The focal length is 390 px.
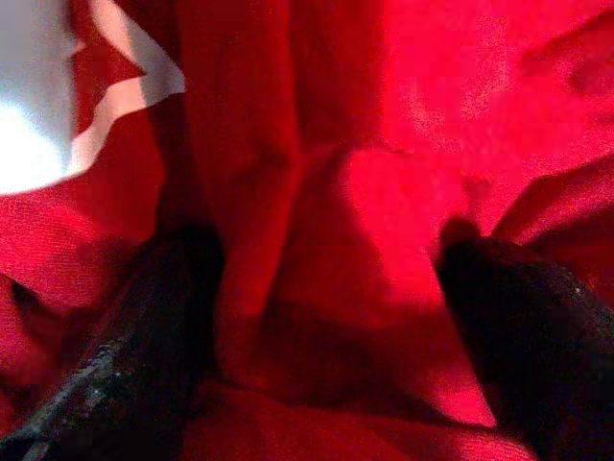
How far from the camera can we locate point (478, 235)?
0.09m

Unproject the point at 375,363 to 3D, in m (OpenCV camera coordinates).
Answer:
(0.014, 0.029, 0.081)

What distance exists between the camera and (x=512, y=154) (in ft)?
0.27

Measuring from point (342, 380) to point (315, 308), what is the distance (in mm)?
16

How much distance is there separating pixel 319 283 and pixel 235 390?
0.091 feet

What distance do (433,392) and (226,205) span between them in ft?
0.18

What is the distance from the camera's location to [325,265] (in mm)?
80

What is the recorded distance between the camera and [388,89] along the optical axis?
6.2 centimetres

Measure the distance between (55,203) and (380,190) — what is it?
0.07 meters

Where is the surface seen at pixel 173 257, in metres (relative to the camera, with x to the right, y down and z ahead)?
(-0.025, 0.006, 0.073)

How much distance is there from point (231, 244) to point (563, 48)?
72 millimetres

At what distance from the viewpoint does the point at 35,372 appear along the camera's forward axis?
0.253 ft

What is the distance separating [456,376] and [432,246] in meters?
0.03

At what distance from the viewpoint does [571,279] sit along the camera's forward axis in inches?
2.86

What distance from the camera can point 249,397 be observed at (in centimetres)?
7.6

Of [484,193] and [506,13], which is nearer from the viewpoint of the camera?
[506,13]

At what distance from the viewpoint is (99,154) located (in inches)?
3.16

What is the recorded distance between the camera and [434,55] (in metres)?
0.06

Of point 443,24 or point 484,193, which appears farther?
point 484,193

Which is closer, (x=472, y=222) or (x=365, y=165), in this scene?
(x=365, y=165)

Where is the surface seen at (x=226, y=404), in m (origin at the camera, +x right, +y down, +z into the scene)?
(-0.016, 0.035, 0.076)
